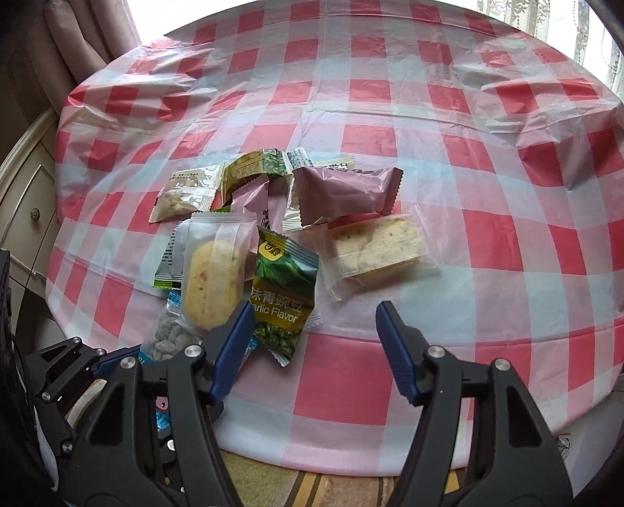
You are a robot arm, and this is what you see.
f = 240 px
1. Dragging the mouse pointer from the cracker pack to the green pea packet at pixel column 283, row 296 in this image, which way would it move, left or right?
left
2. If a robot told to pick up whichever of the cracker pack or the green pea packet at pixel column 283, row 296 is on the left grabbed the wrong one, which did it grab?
the cracker pack
